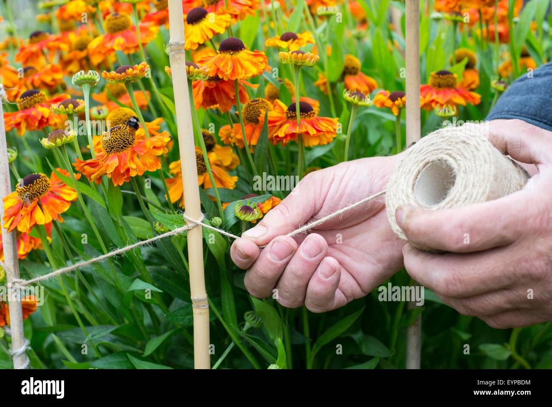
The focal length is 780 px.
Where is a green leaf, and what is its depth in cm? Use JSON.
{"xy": [261, 149], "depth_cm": 59.5}
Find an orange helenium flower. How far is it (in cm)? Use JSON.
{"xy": [123, 155], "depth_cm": 54.0}
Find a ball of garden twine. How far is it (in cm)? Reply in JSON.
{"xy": [452, 173], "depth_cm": 52.5}
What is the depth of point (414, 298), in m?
0.628
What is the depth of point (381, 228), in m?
0.618
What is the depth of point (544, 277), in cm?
50.2
